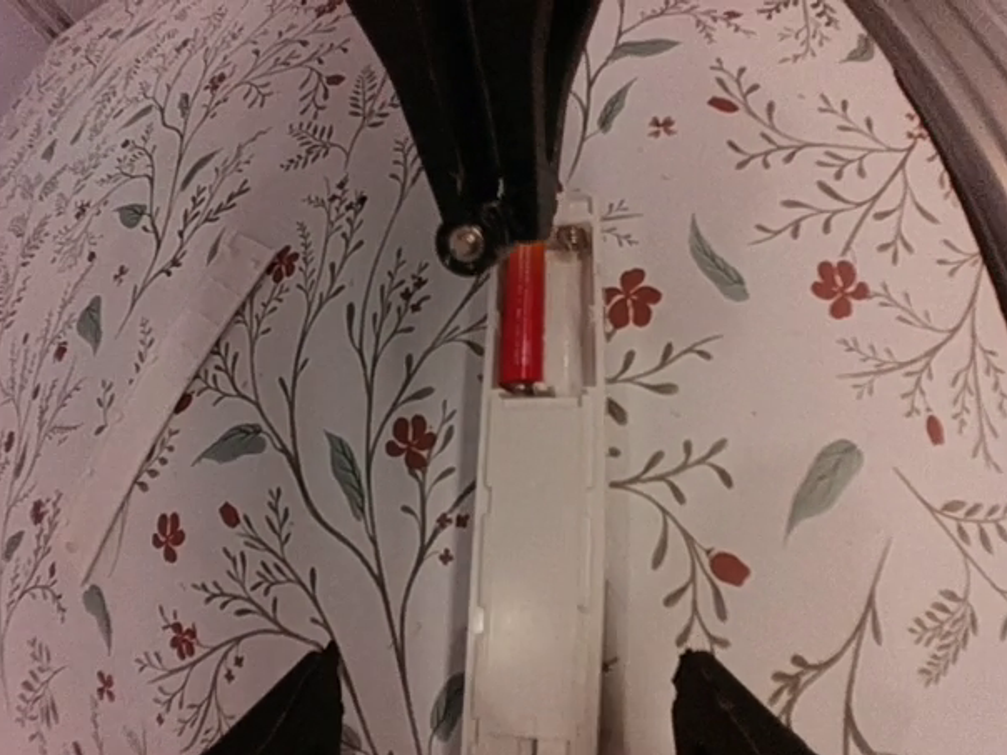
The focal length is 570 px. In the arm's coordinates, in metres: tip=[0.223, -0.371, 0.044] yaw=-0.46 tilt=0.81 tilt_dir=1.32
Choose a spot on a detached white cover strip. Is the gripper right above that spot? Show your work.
Detached white cover strip: at (230, 279)
Spot straight below the gripper: (525, 669)
Offset right in the picture ≈ -0.115 m
Offset up in the picture ≈ 0.124 m
Picture right, in the arm's axes = (cos(yaw), sin(yaw)) = (cos(-0.46), sin(-0.46)) = (0.896, -0.444)
Picture up, in the arm's axes = (-sin(yaw), cos(yaw)) = (0.444, 0.896)
Move = offset right · picture right + offset up · picture up = -0.115 · (0.896, -0.444) + 0.124 · (0.444, 0.896) = (-0.048, 0.162) m
Target = tip + move = (0.223, -0.371) + (-0.048, 0.162) = (0.175, -0.209) m
Length of the move = √((-0.048)² + 0.162²) = 0.169 m
Lined up (within 0.02 m)? 0.169 ≥ 0.02, so no
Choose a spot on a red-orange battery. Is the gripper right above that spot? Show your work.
Red-orange battery: at (522, 270)
Spot straight below the gripper: (525, 669)
Offset right in the picture ≈ -0.001 m
Offset up in the picture ≈ 0.096 m
Picture right, in the arm's axes = (cos(yaw), sin(yaw)) = (cos(-0.46), sin(-0.46)) = (0.896, -0.444)
Picture up, in the arm's axes = (-sin(yaw), cos(yaw)) = (0.444, 0.896)
Move = offset right · picture right + offset up · picture up = -0.001 · (0.896, -0.444) + 0.096 · (0.444, 0.896) = (0.042, 0.086) m
Target = tip + move = (0.223, -0.371) + (0.042, 0.086) = (0.265, -0.285) m
Length of the move = √(0.042² + 0.086²) = 0.096 m
Lined up (within 0.02 m)? 0.096 ≥ 0.02, so no
